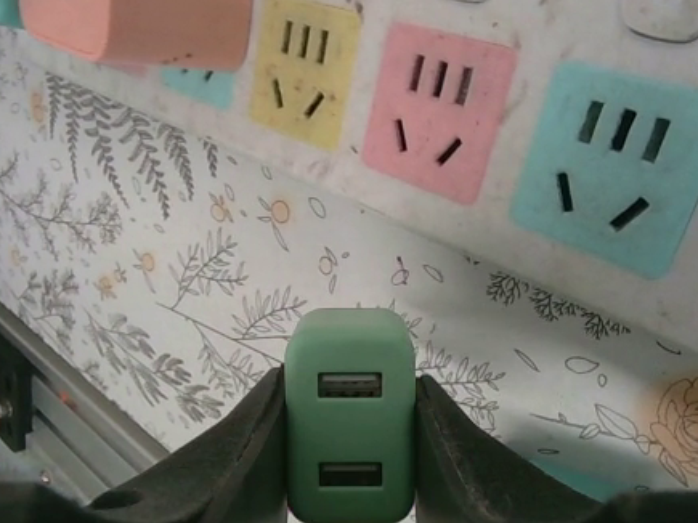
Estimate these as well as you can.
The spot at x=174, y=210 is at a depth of 263 mm.
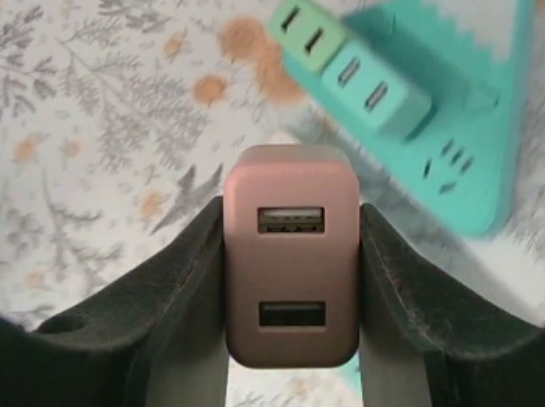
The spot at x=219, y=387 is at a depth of 131 mm.
